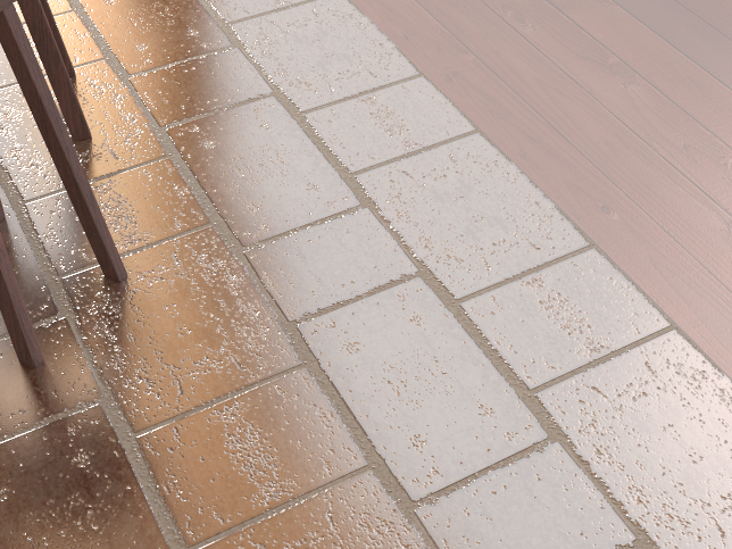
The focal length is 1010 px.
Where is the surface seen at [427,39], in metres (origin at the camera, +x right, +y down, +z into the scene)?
(0.19, -0.74, 3.18)

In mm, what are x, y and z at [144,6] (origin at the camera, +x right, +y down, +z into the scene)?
(-722, -876, 3259)

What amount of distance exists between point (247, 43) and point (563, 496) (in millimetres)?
1757

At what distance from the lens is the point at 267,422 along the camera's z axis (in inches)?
85.5

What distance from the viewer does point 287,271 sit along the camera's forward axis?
8.12 feet

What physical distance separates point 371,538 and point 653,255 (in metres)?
1.07

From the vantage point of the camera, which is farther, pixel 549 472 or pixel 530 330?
pixel 530 330

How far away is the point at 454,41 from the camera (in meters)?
3.18

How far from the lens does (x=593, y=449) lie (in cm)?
216

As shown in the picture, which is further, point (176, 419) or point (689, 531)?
point (176, 419)

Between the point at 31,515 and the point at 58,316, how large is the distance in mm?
525

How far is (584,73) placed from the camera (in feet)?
10.1

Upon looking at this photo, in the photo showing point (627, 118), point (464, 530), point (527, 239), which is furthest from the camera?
point (627, 118)

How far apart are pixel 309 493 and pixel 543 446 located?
0.51 metres

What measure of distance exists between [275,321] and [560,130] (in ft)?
3.49

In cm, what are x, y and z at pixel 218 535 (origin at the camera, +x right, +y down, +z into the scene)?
(-29, 52, 198)

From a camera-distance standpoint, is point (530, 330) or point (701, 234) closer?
point (530, 330)

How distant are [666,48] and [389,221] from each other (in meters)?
1.19

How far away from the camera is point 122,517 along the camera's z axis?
200 centimetres

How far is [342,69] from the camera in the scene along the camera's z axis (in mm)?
3054

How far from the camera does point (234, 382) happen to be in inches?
88.2

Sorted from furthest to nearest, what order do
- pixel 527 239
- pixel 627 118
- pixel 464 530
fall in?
pixel 627 118
pixel 527 239
pixel 464 530

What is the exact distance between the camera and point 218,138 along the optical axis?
2.82 metres
